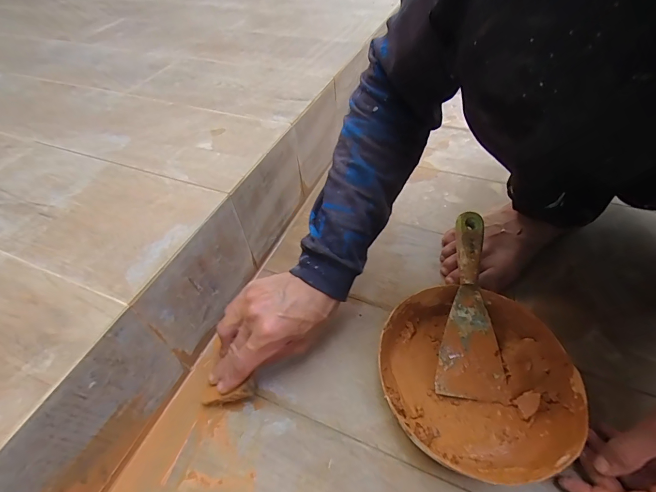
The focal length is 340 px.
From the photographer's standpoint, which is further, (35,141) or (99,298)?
(35,141)

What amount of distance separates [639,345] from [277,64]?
64.7 centimetres

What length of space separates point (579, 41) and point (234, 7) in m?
0.945

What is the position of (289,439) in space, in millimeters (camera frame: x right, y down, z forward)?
(-38, 190, 336)

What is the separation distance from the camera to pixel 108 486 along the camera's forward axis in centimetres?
31.2

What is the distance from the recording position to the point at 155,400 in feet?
1.134

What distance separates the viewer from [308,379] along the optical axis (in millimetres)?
373

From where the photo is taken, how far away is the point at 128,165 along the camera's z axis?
0.419 meters

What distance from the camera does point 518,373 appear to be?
13.79 inches

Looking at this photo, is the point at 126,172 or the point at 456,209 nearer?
the point at 126,172

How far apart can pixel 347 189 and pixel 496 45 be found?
21.3 centimetres

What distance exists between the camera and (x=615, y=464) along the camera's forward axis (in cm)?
27.1

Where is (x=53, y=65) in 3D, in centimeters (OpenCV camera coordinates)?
(-52.0, -34.1, 64.5)

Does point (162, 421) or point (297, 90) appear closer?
point (162, 421)

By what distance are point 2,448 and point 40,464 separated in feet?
0.123

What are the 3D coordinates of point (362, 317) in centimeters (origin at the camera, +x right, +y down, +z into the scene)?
(4.3, 8.8, 42.0)

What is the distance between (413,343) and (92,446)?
0.318 meters

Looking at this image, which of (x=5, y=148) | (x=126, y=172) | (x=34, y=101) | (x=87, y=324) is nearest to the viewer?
(x=87, y=324)

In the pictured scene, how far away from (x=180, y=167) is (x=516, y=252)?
1.393 feet

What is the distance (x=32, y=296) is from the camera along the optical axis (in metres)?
0.297

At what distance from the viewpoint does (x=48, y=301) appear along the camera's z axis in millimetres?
292

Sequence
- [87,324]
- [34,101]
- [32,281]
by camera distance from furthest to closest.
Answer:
[34,101], [32,281], [87,324]

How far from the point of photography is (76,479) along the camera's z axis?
28.1 cm
